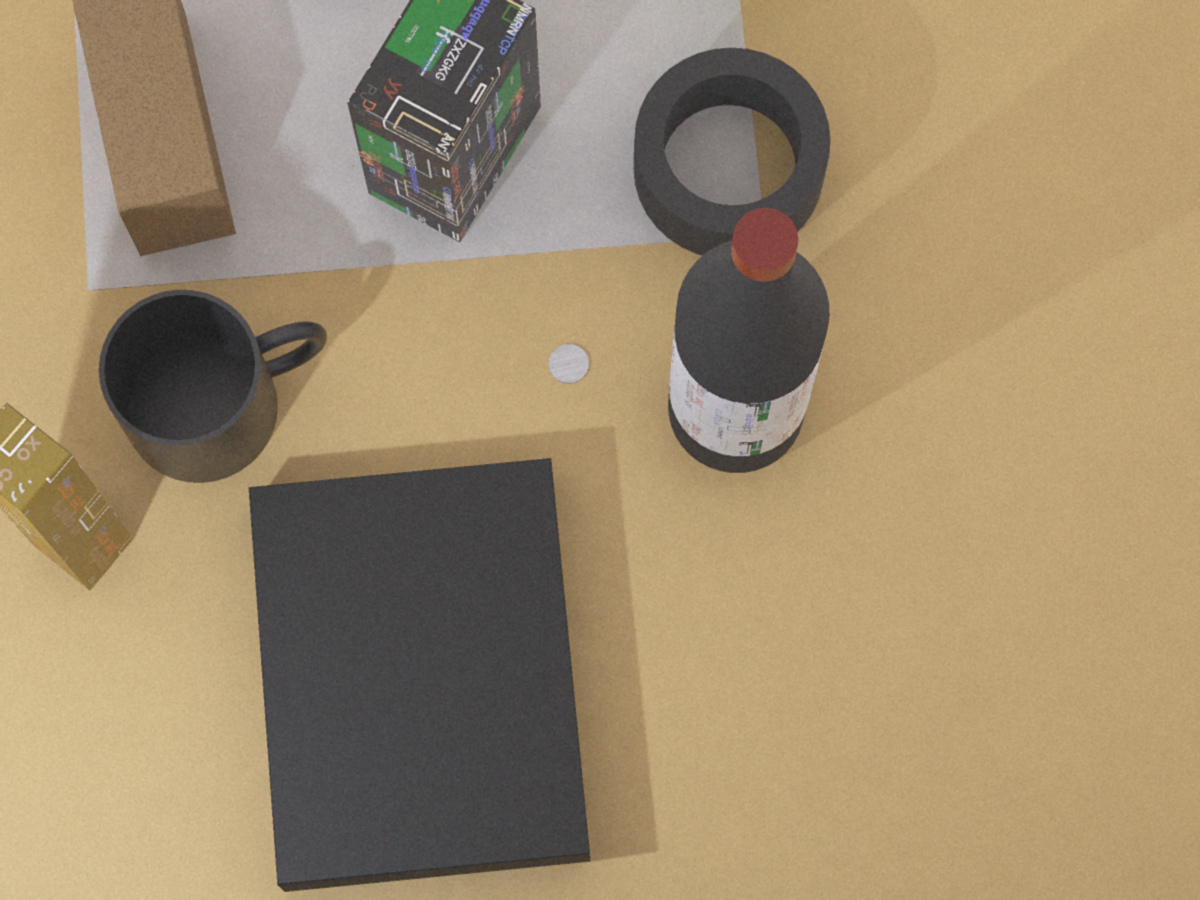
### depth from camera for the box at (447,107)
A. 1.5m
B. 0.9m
A.

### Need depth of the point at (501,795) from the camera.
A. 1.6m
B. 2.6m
A.

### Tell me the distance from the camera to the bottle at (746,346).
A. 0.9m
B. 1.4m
B.

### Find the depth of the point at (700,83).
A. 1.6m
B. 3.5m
A.

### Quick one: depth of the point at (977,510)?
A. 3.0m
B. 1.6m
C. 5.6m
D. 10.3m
B.

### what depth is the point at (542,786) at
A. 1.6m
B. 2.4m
A.

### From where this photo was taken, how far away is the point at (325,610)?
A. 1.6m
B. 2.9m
A.

